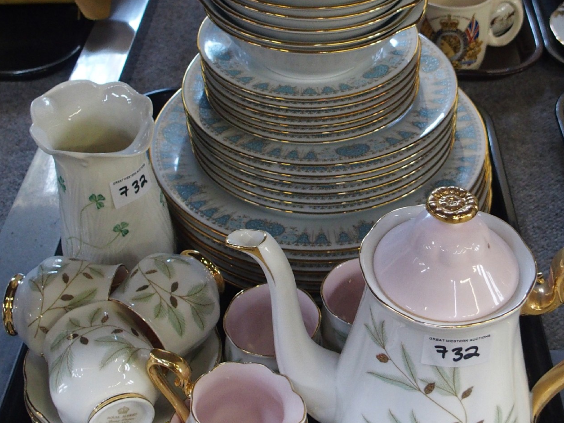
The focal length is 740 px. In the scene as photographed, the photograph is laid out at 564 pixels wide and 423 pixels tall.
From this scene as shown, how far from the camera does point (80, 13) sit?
44.4 inches

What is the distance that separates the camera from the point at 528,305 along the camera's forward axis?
0.40 m

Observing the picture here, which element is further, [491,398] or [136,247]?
[136,247]

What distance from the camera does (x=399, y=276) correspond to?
0.40 m

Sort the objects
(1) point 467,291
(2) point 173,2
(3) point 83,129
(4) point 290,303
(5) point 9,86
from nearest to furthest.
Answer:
(1) point 467,291
(4) point 290,303
(3) point 83,129
(5) point 9,86
(2) point 173,2

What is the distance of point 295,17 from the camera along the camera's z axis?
0.55 m

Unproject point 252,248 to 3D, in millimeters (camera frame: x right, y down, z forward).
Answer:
(-18, 22, 450)

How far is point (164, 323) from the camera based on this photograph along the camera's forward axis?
56 centimetres

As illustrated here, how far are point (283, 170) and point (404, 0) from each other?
17cm

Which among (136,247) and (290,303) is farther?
(136,247)

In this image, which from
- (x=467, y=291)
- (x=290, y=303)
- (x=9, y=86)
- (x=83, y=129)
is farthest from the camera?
(x=9, y=86)

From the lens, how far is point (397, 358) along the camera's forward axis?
41 cm

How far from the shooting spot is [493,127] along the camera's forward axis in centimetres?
90

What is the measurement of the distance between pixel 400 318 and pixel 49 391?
32 centimetres

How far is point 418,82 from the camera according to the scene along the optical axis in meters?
0.69

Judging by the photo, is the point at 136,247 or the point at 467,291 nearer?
the point at 467,291

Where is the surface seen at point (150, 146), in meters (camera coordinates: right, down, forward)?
(-0.13, -0.06, 0.72)

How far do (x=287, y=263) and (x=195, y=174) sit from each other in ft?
0.85

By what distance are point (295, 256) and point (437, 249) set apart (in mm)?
256

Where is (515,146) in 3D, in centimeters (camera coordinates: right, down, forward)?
(29, -8, 91)

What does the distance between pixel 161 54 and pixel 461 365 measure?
0.83 m

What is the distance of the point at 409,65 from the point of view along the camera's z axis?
642 mm

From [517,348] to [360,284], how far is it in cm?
17
